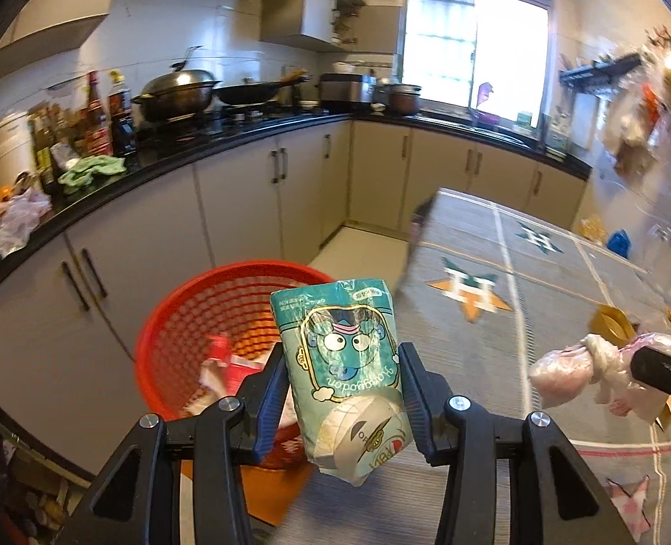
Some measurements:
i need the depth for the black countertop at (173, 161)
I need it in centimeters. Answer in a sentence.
Its depth is about 56.9 cm.
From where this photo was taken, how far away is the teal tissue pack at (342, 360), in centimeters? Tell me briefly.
Around 9.9 cm.
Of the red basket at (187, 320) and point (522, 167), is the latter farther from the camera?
yes
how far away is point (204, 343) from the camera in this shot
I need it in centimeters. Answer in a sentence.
The depth is 29.0 cm.
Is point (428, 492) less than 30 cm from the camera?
yes
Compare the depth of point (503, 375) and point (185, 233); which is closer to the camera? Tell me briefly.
Looks like point (503, 375).
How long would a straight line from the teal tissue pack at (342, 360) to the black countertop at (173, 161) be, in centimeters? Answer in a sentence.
They're about 69.1 cm apart.
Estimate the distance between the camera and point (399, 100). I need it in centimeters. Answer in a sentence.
I'd estimate 156.4 cm.
